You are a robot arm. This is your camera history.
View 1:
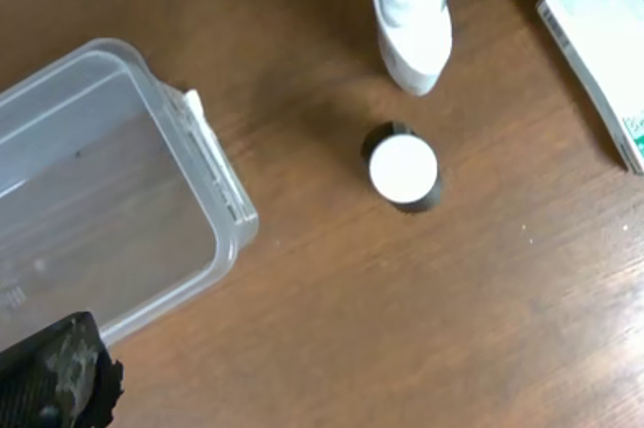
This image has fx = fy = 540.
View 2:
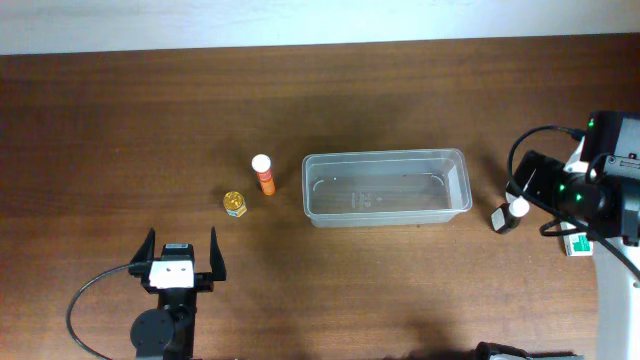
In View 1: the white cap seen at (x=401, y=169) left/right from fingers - 1.9 centimetres to the right.
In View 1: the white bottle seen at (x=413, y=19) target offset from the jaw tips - 2.4 centimetres to the right, 2.6 centimetres up and 16.4 centimetres forward.
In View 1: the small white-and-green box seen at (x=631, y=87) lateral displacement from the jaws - 15.9 centimetres to the right.
